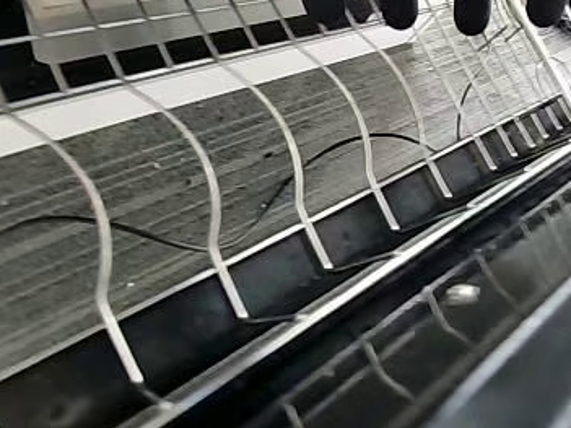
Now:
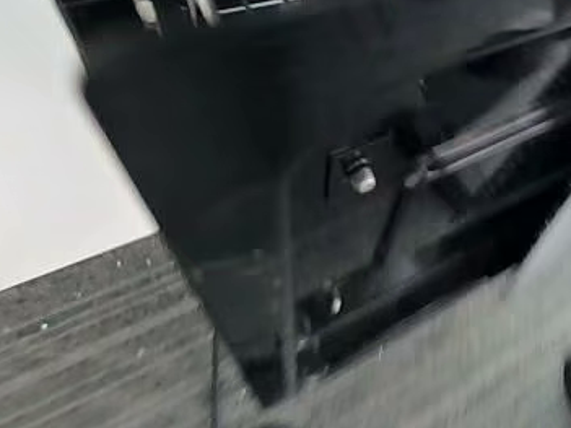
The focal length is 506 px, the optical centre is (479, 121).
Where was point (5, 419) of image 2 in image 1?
out of view
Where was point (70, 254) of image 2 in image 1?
out of view
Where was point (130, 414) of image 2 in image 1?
out of view
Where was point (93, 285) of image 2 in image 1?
out of view
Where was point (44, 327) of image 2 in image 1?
out of view
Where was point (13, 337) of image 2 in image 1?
out of view
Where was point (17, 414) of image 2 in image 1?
out of view
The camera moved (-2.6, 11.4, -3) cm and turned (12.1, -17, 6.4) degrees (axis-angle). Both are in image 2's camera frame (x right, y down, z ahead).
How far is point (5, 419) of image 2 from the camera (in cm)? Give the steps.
Same point in image 1: out of view, so can't triangulate
Depth ~ 49.1 cm
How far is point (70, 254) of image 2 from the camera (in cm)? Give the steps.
Same point in image 1: out of view, so can't triangulate
Depth ~ 52.7 cm
